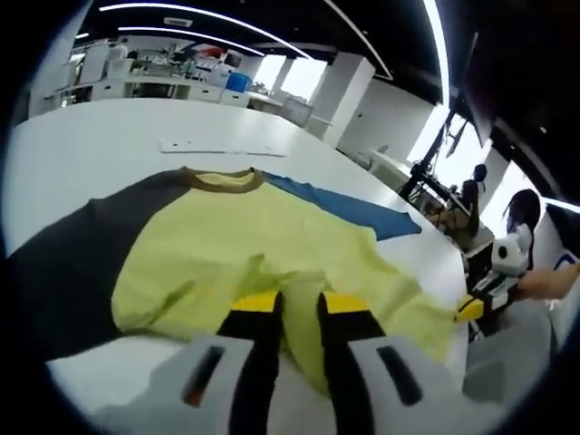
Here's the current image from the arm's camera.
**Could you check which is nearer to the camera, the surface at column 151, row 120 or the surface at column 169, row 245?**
surface at column 169, row 245

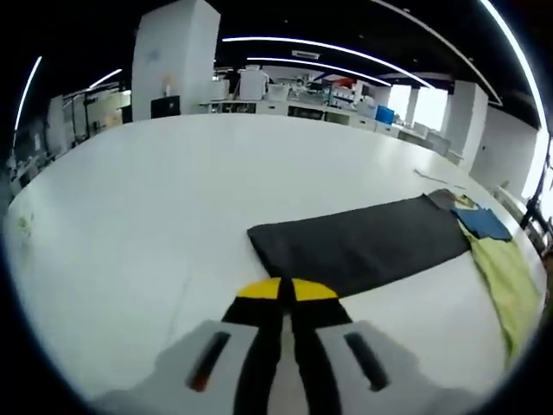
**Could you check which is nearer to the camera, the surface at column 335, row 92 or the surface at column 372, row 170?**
surface at column 372, row 170

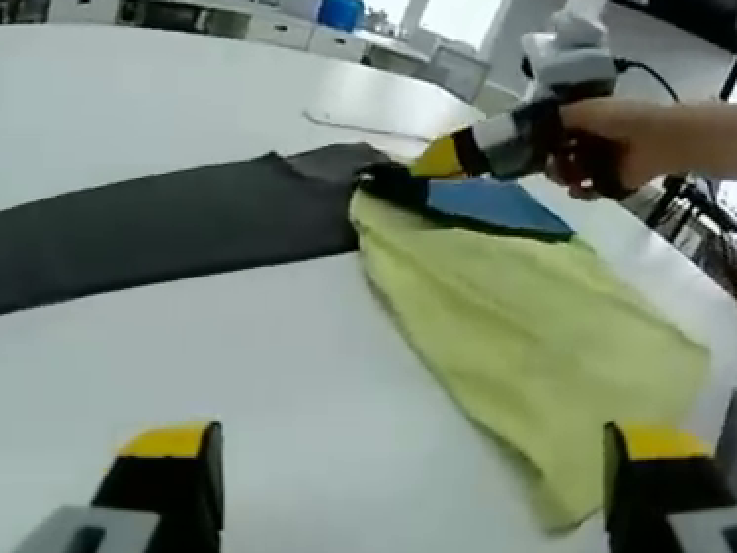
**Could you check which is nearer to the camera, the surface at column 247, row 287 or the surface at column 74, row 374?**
surface at column 74, row 374

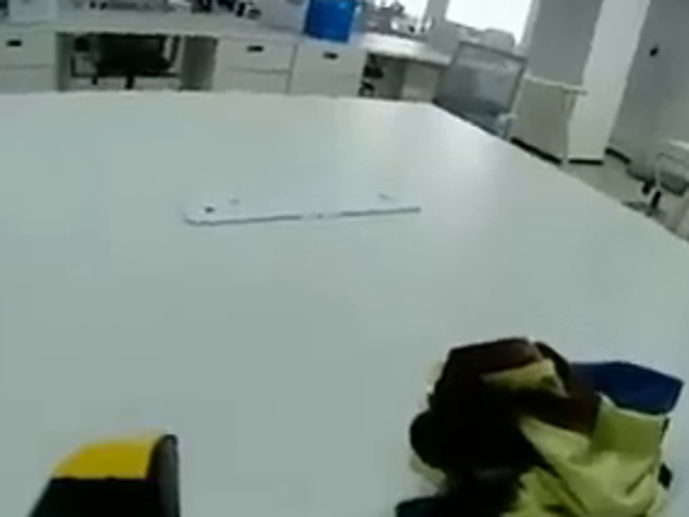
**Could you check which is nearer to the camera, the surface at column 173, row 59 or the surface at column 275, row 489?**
surface at column 275, row 489

